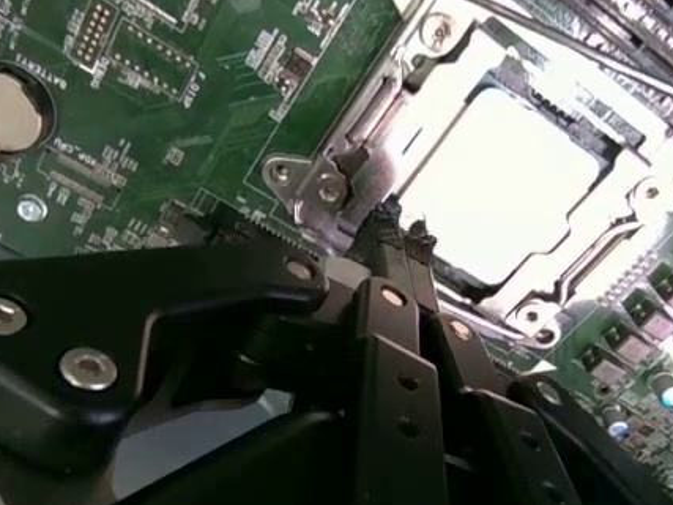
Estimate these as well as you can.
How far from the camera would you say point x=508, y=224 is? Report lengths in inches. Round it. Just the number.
6
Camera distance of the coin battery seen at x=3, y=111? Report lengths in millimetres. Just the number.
155
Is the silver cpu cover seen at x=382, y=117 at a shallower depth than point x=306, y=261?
no
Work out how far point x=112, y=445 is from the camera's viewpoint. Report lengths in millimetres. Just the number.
71
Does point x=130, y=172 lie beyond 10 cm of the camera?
yes
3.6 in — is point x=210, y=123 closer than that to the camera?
no
